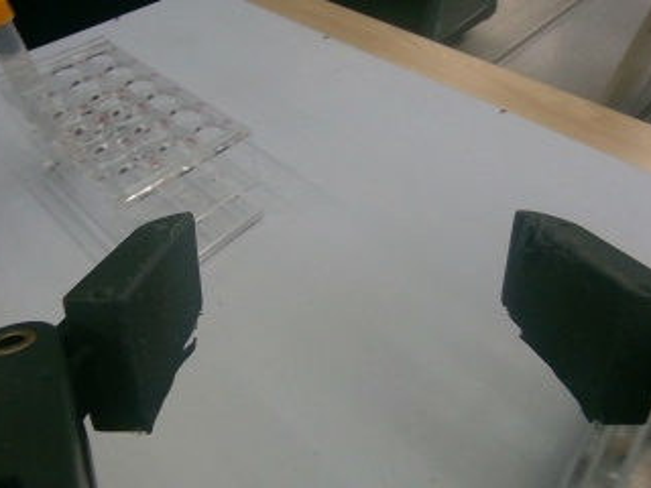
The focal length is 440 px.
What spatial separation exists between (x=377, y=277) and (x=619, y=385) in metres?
0.190

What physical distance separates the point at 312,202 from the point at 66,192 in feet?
0.569

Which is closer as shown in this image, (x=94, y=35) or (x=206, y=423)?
(x=206, y=423)

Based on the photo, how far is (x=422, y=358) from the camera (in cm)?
23.2

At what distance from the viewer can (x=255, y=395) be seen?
21.8 centimetres

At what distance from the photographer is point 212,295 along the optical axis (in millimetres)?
255

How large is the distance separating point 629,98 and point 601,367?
65.44 inches

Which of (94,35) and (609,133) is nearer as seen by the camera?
(609,133)

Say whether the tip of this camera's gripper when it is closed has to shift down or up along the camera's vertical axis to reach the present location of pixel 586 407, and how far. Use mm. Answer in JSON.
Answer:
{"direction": "down", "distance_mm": 21}

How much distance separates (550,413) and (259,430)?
0.141 meters

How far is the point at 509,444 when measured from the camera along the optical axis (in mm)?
205

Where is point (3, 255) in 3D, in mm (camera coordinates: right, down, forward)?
(-201, 7, 271)

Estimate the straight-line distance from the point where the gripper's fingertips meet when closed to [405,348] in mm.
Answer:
136

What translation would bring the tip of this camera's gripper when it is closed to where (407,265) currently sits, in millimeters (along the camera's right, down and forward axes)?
(43, 4, 158)

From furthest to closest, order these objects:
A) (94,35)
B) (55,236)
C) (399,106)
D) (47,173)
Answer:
1. (94,35)
2. (399,106)
3. (47,173)
4. (55,236)

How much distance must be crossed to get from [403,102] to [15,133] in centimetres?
32.0

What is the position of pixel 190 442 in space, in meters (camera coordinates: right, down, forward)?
(-0.063, 0.092, 0.204)

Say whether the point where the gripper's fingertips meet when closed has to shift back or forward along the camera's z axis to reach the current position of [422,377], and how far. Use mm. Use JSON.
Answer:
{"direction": "forward", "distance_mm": 113}

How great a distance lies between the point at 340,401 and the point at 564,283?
0.155 m

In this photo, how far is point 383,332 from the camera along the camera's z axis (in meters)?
0.241

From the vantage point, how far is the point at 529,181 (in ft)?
1.048

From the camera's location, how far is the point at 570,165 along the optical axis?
1.084ft

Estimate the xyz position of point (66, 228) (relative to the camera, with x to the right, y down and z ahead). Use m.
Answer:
(-0.170, -0.010, 0.285)

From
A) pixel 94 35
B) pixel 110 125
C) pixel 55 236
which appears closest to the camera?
pixel 110 125

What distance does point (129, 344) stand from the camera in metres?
0.070

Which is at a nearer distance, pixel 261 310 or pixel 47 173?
pixel 261 310

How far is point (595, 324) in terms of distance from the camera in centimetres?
7.8
